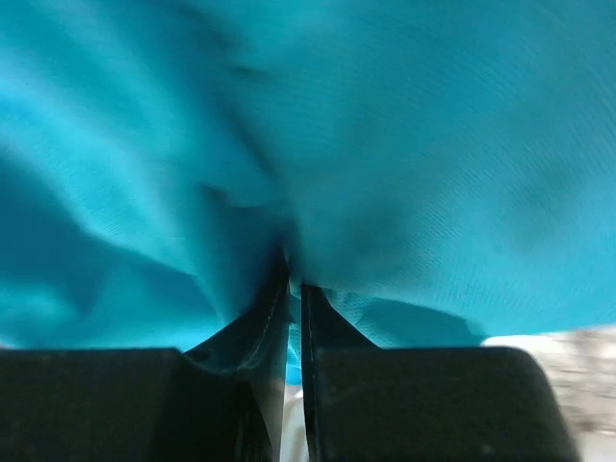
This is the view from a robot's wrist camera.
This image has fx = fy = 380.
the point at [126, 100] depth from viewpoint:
3.6 in
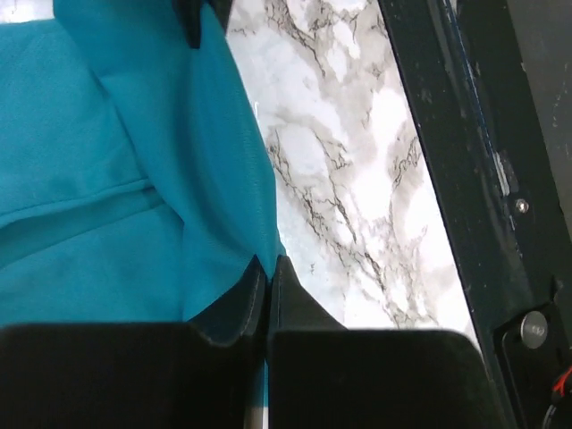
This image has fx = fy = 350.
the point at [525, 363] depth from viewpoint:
11.3 in
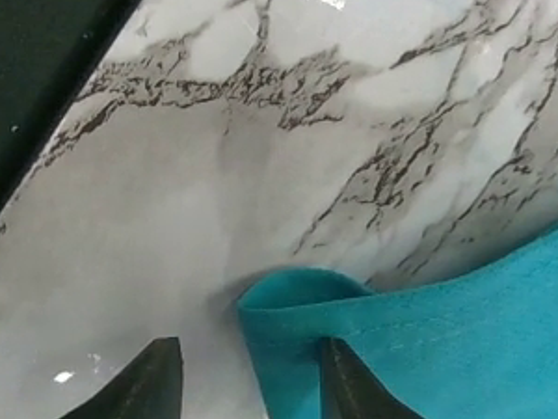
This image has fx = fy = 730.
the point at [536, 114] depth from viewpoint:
6.3 in
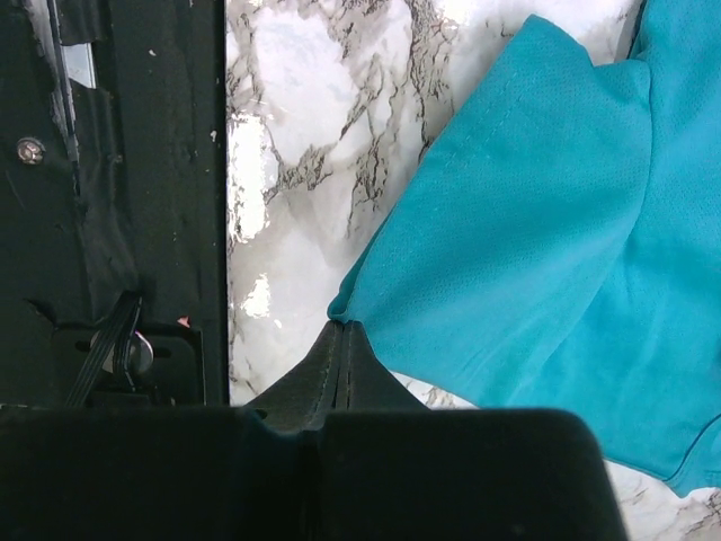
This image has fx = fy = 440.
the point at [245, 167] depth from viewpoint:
7.4 in
